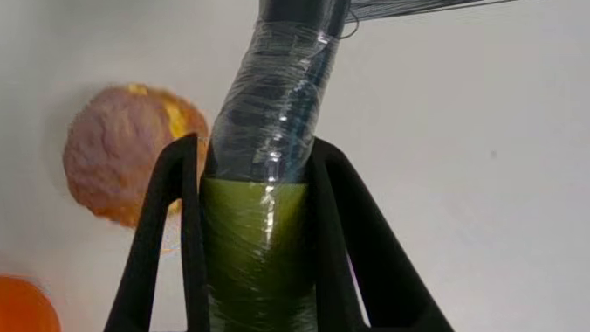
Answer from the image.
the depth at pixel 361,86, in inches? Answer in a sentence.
Pixel 361,86 lies at roughly 13.6 inches from the camera.
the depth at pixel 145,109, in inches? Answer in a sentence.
Pixel 145,109 lies at roughly 10.5 inches from the camera.
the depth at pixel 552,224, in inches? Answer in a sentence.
Pixel 552,224 lies at roughly 14.0 inches from the camera.
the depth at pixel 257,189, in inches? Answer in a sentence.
Pixel 257,189 lies at roughly 4.0 inches from the camera.
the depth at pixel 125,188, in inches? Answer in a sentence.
Pixel 125,188 lies at roughly 10.3 inches from the camera.
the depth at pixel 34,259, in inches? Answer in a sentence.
Pixel 34,259 lies at roughly 11.9 inches from the camera.
